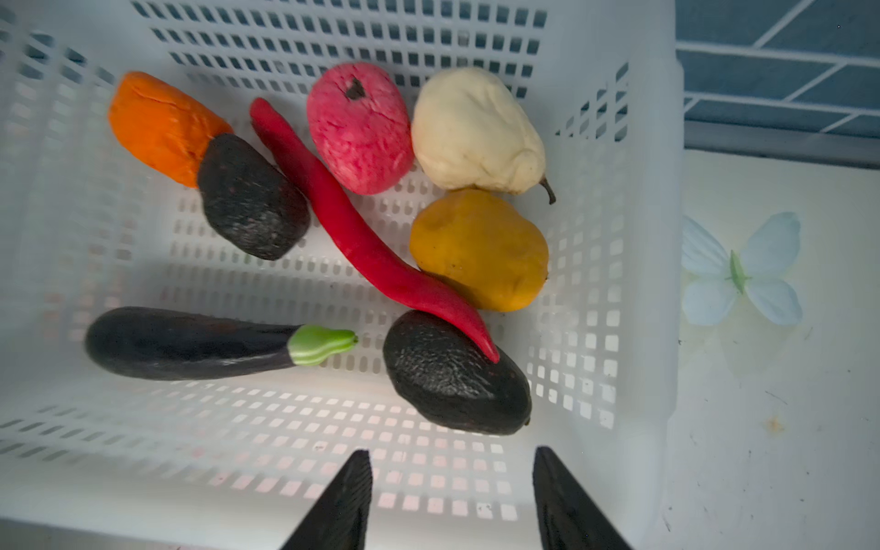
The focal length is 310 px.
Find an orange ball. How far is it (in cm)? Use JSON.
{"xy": [162, 126], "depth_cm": 18.9}
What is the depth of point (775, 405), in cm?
22.7
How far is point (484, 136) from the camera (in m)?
0.174
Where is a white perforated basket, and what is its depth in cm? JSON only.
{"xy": [619, 239], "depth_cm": 15.2}
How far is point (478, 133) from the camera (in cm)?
17.3
